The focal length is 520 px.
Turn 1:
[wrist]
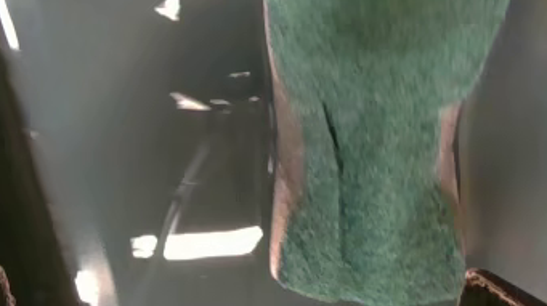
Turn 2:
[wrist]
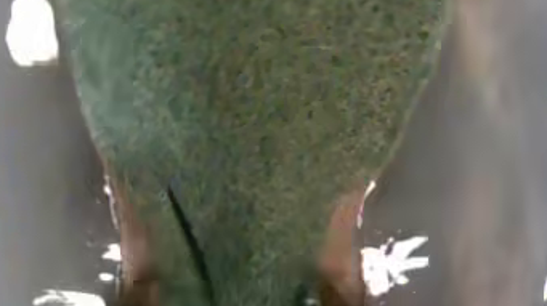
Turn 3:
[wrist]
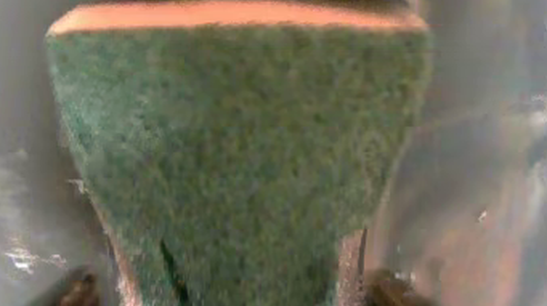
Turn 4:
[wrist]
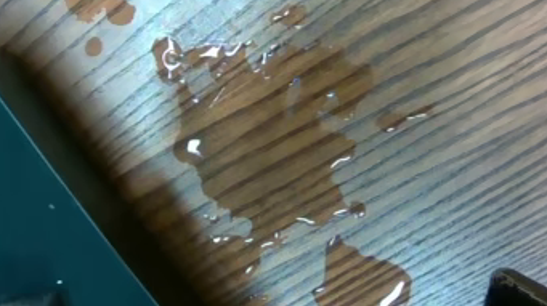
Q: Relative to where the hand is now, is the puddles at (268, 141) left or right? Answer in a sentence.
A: For alignment with the puddles at (268, 141), the direction of travel is right.
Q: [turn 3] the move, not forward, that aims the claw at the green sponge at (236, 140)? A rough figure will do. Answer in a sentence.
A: Aiming the tool tip at the green sponge at (236, 140) without moving forward requires 0 cm right and 4 cm up.
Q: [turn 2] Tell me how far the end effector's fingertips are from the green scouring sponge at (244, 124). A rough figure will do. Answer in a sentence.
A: The gap between the jaw tips and the green scouring sponge at (244, 124) is about 4 cm.
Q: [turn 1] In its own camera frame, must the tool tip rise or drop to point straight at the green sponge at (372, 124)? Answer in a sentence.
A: In the gripper's camera frame, the direction toward the green sponge at (372, 124) is up.
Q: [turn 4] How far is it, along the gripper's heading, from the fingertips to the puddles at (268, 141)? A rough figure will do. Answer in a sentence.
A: Along the tool axis, the puddles at (268, 141) sit beyond the tool tip by 11 cm.
